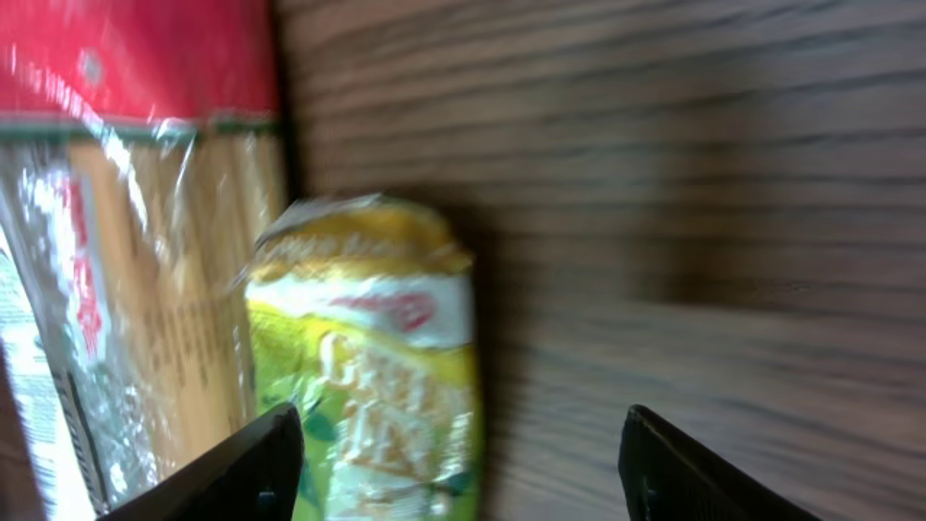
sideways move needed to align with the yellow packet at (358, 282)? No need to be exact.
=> left 0.02 m
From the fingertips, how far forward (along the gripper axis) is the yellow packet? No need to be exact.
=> about 0.02 m
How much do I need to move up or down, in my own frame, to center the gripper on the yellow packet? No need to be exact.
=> up 0.02 m
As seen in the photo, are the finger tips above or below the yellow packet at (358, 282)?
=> below
